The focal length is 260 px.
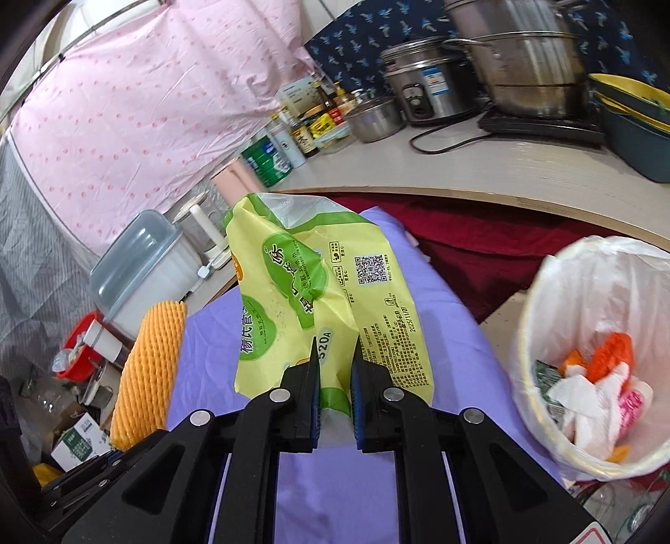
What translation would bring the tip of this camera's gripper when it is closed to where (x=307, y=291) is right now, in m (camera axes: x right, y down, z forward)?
(-0.015, -0.032, -0.007)

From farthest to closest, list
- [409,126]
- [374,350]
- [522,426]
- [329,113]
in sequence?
[329,113], [409,126], [522,426], [374,350]

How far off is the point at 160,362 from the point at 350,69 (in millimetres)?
1243

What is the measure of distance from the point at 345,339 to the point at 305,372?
2.3cm

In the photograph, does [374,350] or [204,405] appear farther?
[204,405]

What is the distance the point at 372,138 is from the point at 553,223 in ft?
1.968

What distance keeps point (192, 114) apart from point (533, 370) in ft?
3.762

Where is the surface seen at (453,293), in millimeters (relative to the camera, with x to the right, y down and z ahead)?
(137, 15, 285)

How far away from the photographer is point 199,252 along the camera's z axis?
0.787 m

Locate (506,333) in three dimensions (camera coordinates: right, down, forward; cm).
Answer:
(33.3, 10.3, 42.5)

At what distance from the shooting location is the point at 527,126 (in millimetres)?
319

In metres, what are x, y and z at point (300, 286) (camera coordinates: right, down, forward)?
(-0.018, 0.003, 0.127)

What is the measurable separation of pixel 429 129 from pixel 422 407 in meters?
0.736

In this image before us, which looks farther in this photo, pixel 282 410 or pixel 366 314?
pixel 366 314

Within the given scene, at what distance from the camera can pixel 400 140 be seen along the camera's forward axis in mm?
631

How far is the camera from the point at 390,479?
173 mm

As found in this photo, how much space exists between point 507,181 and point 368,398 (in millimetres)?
381

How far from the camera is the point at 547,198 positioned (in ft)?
0.798

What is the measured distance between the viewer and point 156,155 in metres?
0.693

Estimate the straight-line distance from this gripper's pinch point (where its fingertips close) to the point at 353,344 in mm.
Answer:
28

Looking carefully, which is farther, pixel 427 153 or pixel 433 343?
pixel 427 153

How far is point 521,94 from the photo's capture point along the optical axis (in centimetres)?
28.9

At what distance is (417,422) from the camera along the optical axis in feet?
0.209

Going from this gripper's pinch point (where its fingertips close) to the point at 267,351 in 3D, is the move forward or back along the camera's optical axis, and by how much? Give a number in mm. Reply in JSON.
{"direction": "forward", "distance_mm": 29}

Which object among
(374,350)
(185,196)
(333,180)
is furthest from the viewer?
(185,196)

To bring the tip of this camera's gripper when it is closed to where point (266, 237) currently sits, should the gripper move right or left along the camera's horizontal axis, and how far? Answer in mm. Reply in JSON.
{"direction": "left", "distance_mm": 38}

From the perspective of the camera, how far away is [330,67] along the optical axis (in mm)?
905
